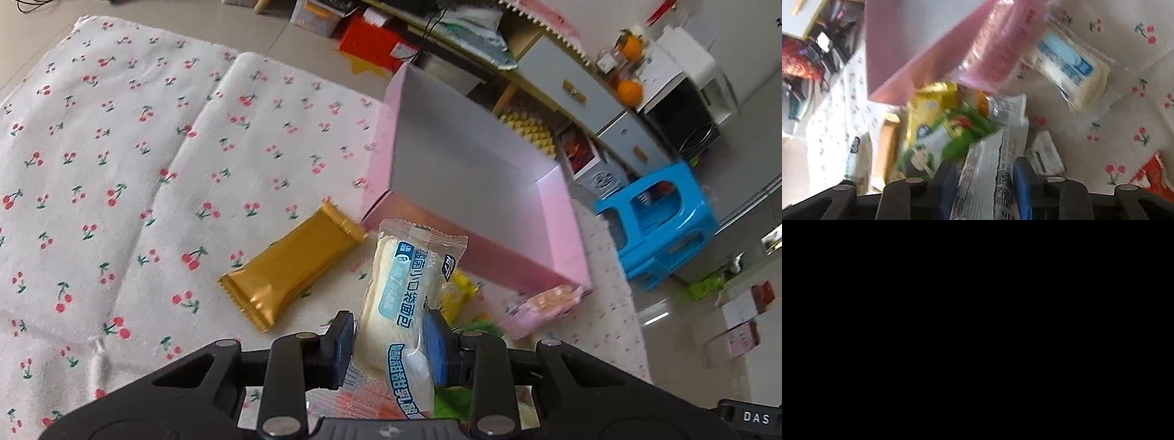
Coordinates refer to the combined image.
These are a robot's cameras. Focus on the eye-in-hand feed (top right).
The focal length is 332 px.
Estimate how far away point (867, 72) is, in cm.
37.5
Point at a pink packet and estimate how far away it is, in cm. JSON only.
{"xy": [1006, 37], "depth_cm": 24.9}
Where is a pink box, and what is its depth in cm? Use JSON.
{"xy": [913, 68], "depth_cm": 31.9}
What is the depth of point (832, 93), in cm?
56.4
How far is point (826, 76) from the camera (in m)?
1.494
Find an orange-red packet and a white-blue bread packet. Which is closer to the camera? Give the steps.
Orange-red packet: at (1162, 180), depth: about 17.2 cm
White-blue bread packet: at (1073, 68), depth: about 22.3 cm
Depths: 17.2 < 22.3
Answer: orange-red packet
